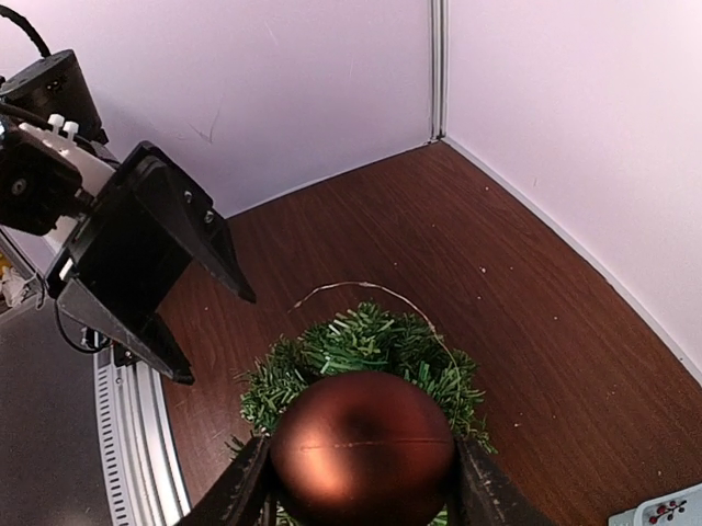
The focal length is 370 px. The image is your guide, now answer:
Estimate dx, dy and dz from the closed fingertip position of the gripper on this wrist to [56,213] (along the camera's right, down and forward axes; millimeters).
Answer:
(-132, -75, 32)

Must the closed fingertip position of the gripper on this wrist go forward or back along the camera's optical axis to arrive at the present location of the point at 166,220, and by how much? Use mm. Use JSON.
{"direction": "forward", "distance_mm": 58}

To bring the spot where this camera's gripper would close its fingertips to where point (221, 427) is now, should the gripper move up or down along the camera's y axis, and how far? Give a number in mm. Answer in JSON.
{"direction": "down", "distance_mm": 166}

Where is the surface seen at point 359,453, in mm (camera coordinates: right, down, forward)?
(1, 39, 68)

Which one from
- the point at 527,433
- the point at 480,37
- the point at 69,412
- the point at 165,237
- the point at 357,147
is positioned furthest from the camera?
the point at 357,147

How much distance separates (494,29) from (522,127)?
0.198m

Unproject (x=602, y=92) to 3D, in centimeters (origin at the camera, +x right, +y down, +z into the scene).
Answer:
(36.7, -25.1, 43.1)

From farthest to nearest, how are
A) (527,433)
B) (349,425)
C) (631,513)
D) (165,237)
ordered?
(527,433) > (631,513) > (165,237) > (349,425)

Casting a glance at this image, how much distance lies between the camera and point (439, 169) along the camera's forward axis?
75.8 centimetres

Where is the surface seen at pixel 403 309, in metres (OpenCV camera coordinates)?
(0.068, 0.071, 0.537)

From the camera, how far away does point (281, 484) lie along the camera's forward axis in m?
0.076

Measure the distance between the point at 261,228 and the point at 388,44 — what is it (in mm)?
460

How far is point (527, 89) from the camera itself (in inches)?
22.47

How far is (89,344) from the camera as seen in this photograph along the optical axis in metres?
0.532

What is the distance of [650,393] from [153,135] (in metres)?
0.917

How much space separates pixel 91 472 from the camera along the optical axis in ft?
1.257

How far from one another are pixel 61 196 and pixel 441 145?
80.9 centimetres

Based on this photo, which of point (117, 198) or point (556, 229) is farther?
point (556, 229)

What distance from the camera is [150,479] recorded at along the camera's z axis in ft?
1.256

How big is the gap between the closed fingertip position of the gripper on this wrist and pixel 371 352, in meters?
0.114

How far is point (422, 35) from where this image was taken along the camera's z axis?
2.284 ft

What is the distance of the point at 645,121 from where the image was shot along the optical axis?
1.258 ft

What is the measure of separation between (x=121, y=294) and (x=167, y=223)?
0.061 meters

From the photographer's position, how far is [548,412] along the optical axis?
407 mm

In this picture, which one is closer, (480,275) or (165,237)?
(165,237)

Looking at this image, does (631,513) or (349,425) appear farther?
(631,513)

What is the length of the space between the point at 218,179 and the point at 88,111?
55.7 cm
